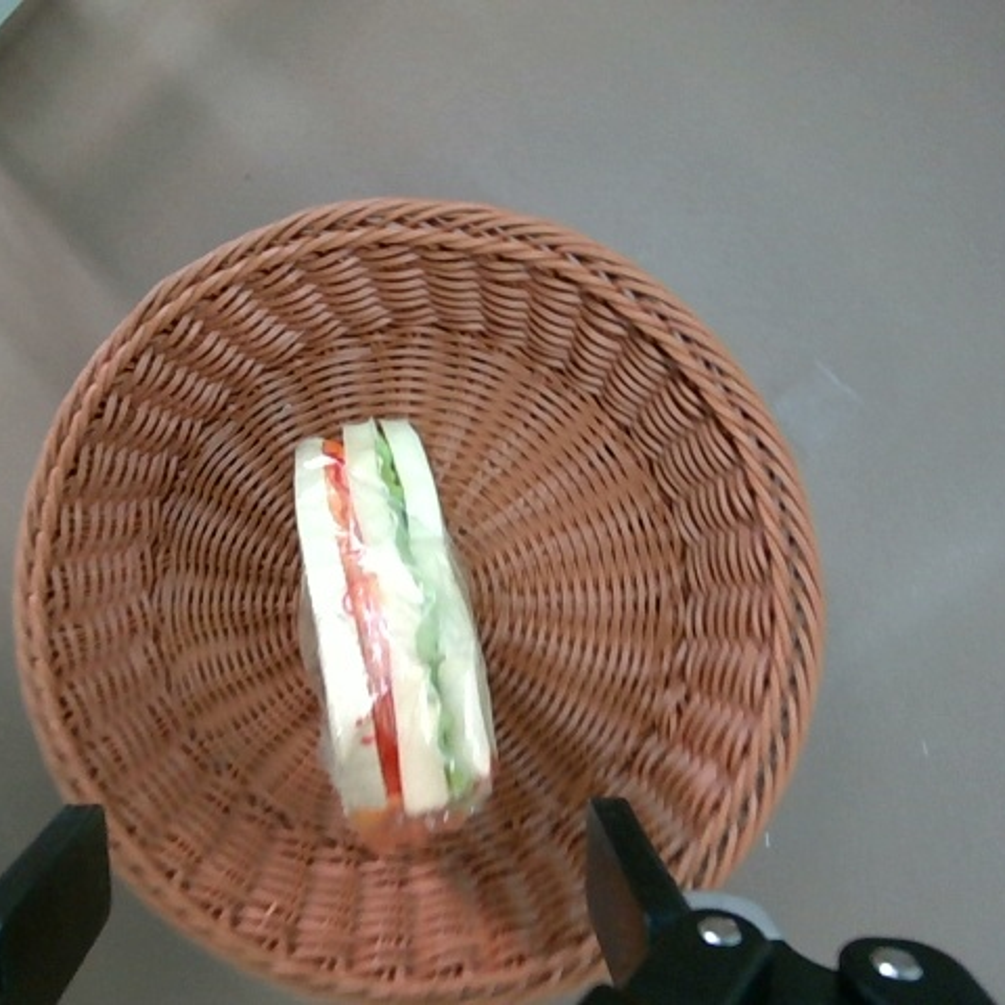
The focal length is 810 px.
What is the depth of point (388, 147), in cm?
34.1
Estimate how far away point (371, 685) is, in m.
0.24
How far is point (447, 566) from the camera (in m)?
0.27
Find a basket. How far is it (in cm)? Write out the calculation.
Location: (648, 419)
Edge pixels: (15, 603), (823, 603)
Span in pixels = 823 − 15 = 808 px
True span ≈ 29.2 cm
Depth = focal length × true span ÷ span in pixels = 810 × 29.2 ÷ 808 = 29.3 cm
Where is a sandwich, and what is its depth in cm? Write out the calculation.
Location: (390, 631)
Edge pixels: (317, 636), (471, 615)
Span in pixels = √((471 − 317)² + (636 − 615)²) = 155 px
True span ≈ 4.9 cm
Depth = focal length × true span ÷ span in pixels = 810 × 4.9 ÷ 155 = 25.6 cm
